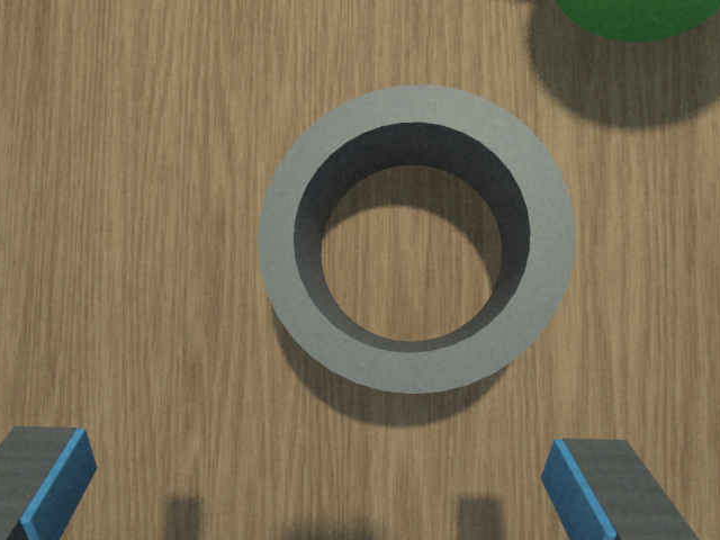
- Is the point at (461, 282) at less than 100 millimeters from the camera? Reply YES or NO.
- NO
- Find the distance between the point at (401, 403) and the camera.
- 196 millimeters
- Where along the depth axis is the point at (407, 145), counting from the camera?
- 178 millimeters
